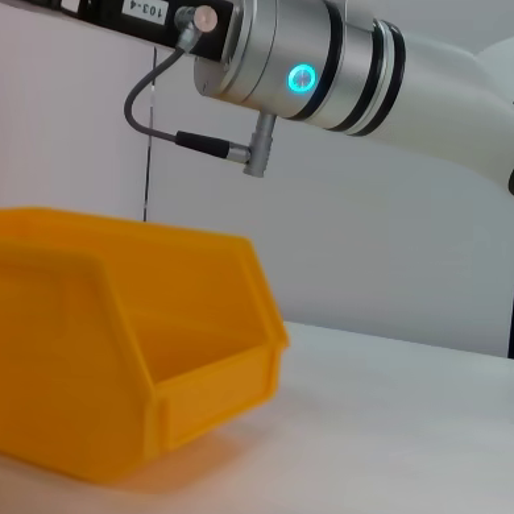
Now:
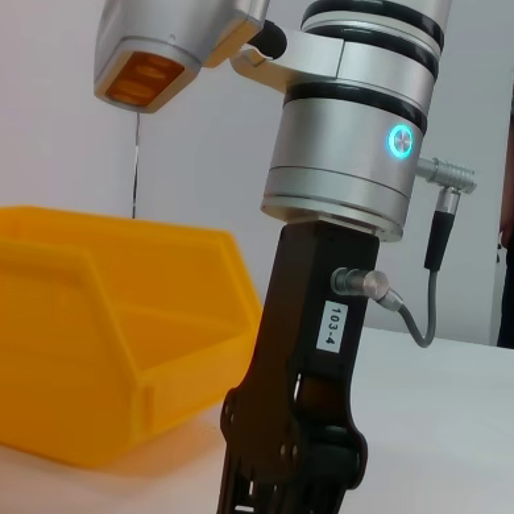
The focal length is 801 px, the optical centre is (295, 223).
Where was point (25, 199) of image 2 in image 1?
[36, 201]
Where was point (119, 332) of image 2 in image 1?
[134, 341]
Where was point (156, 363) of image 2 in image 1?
[169, 372]
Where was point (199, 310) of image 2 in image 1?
[215, 318]
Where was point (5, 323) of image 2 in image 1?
[15, 329]
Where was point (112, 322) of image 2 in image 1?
[127, 330]
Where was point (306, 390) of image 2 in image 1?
moved
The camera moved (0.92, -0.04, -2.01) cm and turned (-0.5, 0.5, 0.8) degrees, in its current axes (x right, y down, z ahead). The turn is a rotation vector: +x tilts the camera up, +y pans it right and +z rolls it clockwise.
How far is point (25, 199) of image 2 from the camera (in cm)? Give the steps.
In image 1: (36, 201)
Lens distortion: small
Corrected for the turn = (36, 201) rotated by (0.5, -0.5, -0.8) degrees = (28, 198)
Parallax in x = 28 - 25 = 3 px, too small to triangulate
Estimated depth ≈ 72.5 cm
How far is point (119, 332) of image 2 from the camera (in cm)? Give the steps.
In image 1: (134, 341)
Lens distortion: small
Corrected for the turn = (134, 341) rotated by (0.5, -0.5, -0.8) degrees = (129, 336)
Parallax in x = 129 - 119 = 10 px
Pixels from centre = 129 - 295 = -166 px
Depth = (focal length · move right - pixels from centre · move ahead) / parallax = (801 · 0.92 - (-166) · (-2.01)) / 10 = (736.92 - 333.66) / 10 = 403.26 / 10 = 40.3 cm
